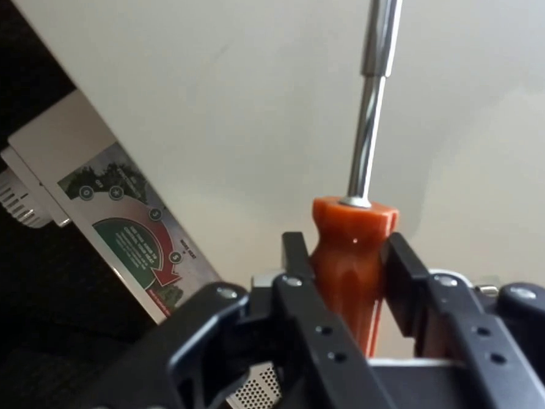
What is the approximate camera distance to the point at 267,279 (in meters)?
0.138

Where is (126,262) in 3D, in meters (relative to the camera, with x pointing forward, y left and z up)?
(0.391, 0.128, -0.051)

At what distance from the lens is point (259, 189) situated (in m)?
0.220

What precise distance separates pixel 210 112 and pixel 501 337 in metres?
0.155

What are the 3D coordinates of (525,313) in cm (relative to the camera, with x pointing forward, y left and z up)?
(11.4, -6.4, -2.8)

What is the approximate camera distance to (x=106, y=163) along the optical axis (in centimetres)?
36.8

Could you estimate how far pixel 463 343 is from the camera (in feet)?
0.306

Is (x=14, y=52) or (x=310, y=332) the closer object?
(x=310, y=332)

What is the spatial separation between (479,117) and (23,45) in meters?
0.947

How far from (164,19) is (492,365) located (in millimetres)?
182

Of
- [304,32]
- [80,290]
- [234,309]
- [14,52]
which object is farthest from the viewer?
[80,290]

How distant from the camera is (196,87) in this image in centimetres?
20.6

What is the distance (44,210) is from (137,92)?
0.787 ft

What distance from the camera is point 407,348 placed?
0.247m

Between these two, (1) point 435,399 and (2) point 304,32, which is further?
(2) point 304,32

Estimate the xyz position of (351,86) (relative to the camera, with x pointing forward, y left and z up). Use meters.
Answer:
(0.214, -0.037, 0.056)

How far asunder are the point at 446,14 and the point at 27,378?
1.197 m

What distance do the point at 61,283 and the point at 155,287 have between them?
733mm

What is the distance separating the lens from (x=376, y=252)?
0.519ft

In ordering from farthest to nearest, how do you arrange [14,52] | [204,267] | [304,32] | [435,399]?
[14,52], [204,267], [304,32], [435,399]

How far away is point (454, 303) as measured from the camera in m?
0.114

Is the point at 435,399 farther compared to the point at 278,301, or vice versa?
the point at 278,301

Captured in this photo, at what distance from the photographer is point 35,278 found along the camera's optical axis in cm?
100.7
